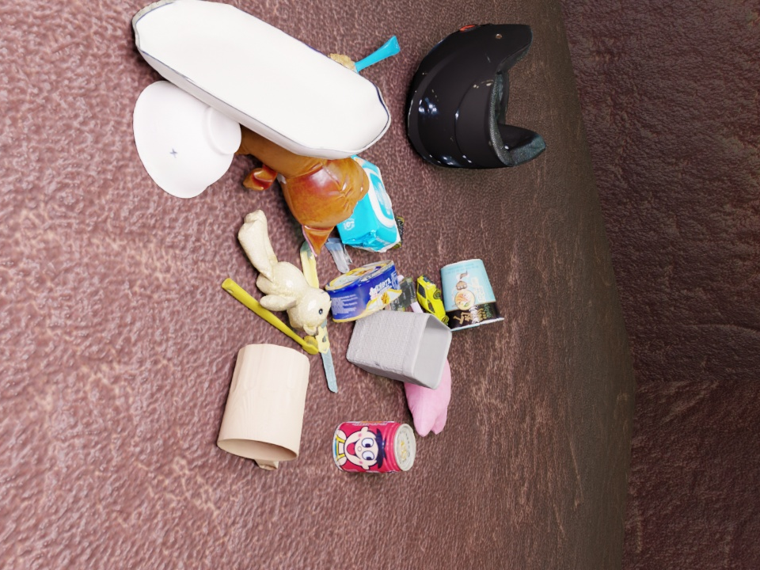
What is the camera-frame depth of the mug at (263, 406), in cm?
78.3
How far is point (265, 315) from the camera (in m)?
0.84
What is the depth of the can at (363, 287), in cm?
99.5
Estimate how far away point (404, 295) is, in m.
1.12
